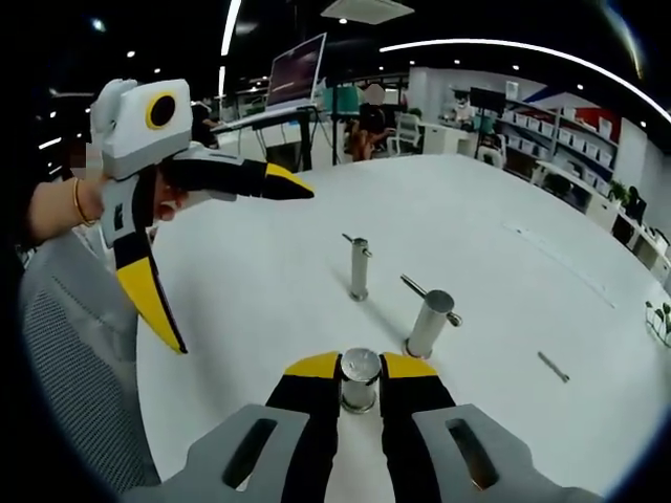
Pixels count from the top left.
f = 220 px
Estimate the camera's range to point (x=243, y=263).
25.5cm
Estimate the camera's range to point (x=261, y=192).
17.5cm
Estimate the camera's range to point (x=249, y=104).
361.6cm
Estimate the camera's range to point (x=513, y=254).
27.6cm
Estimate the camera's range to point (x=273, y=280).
23.4cm
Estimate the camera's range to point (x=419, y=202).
40.2cm
